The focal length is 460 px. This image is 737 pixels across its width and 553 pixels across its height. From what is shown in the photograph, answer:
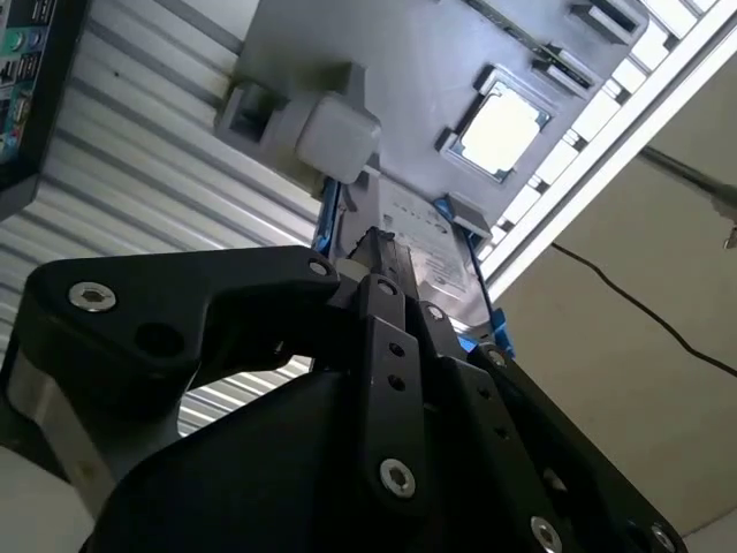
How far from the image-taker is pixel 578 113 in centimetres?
30.5

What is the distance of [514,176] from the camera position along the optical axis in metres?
0.328

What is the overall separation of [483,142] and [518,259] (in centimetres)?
11.4

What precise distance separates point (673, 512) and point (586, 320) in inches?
52.24

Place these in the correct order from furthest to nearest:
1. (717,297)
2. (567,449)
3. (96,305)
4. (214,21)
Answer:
(717,297) → (214,21) → (567,449) → (96,305)

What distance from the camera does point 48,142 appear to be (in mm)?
328

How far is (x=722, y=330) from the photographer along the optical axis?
4.868 feet

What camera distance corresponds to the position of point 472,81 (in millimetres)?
299

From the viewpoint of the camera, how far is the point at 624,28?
0.272 m

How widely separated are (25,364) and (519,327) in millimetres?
1497

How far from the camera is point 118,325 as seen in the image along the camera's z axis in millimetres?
68

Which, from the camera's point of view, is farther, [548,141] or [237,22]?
[548,141]

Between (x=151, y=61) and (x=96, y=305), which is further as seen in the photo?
(x=151, y=61)

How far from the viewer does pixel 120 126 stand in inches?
12.78

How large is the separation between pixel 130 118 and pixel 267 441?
0.325 meters

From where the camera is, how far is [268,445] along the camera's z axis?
69 millimetres

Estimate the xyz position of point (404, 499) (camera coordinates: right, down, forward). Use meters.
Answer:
(0.005, 0.031, 0.063)

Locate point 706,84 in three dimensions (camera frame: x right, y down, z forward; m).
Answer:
(0.795, -0.444, 1.054)

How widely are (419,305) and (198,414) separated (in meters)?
0.428

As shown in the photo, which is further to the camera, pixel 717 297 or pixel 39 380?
pixel 717 297

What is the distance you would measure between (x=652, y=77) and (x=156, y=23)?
0.331 meters

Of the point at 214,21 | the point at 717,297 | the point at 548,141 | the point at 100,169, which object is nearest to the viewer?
the point at 214,21

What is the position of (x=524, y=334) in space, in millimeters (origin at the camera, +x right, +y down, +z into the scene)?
(512, 195, 1475)
